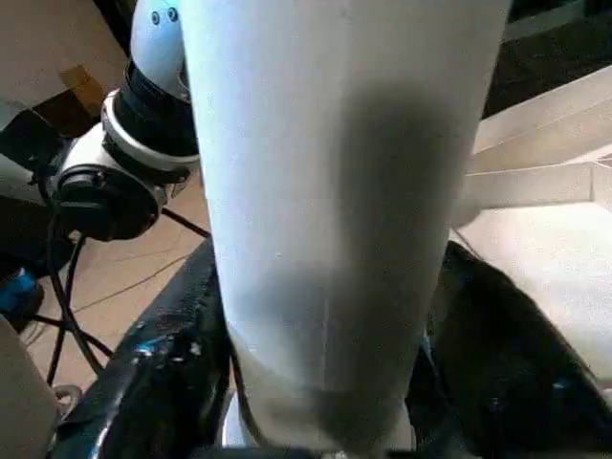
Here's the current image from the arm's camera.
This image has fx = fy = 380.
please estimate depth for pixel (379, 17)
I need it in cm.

4.0 centimeters

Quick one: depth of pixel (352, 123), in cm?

4.5 centimeters

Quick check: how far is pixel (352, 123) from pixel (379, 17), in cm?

1.1 centimeters

